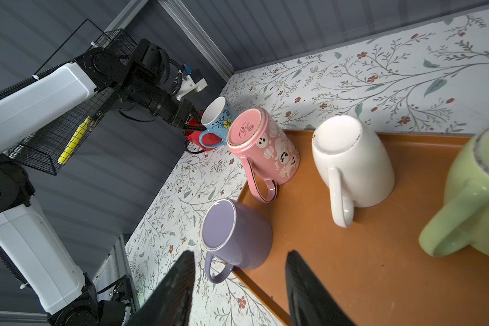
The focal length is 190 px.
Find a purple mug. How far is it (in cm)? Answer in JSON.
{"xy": [236, 231], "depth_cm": 26.1}
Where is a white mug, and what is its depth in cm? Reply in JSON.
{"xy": [349, 152], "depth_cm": 19.5}
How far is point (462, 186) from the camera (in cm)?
14.5
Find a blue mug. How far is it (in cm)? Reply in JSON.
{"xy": [219, 116], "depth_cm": 43.4}
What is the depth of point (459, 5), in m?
0.313
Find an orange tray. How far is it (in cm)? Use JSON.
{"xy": [389, 285], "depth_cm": 19.9}
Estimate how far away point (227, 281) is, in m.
0.327
